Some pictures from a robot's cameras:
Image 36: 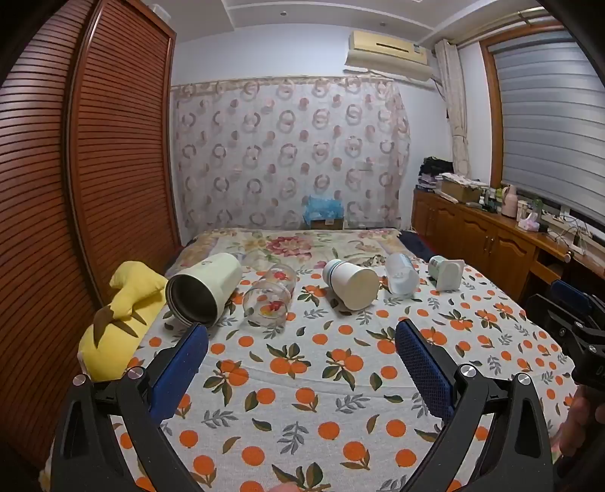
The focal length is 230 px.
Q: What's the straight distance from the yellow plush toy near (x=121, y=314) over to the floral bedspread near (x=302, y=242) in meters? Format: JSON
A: {"value_m": 1.09}
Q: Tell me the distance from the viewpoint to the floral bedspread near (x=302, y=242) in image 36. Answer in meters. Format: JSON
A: {"value_m": 1.39}
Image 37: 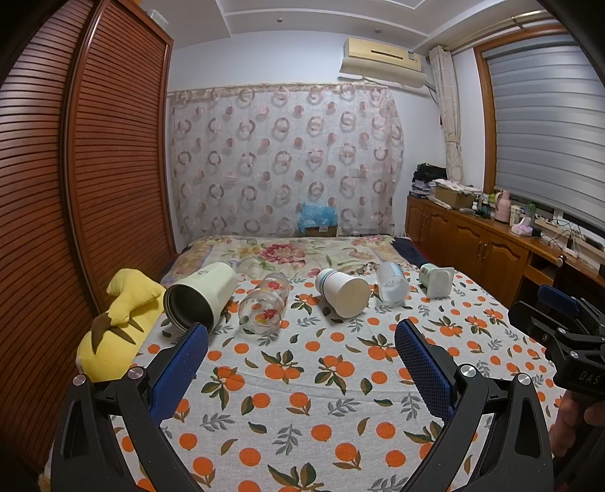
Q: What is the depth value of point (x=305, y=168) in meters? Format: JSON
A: {"value_m": 2.09}
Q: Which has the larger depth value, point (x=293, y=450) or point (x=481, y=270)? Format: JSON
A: {"value": "point (x=481, y=270)"}
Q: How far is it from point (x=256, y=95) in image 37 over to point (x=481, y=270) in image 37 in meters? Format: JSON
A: {"value_m": 2.37}
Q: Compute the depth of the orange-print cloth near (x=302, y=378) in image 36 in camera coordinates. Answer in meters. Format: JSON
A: {"value_m": 0.24}
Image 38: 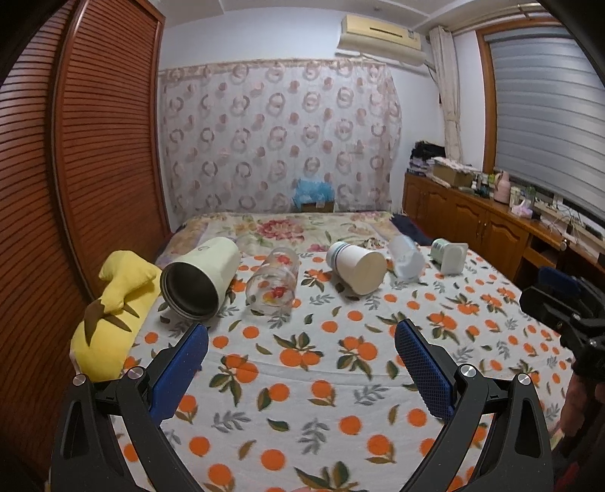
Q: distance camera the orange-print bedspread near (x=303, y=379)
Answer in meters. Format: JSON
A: {"value_m": 0.22}
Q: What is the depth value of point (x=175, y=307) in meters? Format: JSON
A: {"value_m": 0.29}
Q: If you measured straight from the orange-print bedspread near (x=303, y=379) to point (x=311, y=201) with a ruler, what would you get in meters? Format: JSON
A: {"value_m": 1.93}
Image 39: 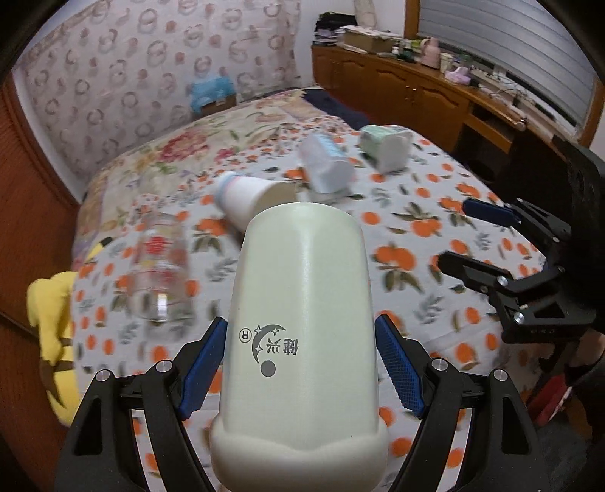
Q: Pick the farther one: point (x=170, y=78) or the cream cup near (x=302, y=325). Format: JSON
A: {"value": "point (x=170, y=78)"}
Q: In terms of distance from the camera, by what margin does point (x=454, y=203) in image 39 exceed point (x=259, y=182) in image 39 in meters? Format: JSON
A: {"value_m": 0.06}
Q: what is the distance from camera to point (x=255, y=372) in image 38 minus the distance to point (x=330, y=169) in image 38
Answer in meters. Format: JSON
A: {"value_m": -1.88}
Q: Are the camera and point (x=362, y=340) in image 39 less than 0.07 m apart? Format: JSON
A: {"value": false}
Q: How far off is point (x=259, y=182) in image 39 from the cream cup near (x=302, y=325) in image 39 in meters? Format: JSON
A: {"value_m": 0.16}
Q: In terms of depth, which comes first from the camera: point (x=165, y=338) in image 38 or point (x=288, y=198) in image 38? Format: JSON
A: {"value": "point (x=165, y=338) in image 38"}
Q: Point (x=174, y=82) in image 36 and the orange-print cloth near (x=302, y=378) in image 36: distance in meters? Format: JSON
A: {"value_m": 2.68}
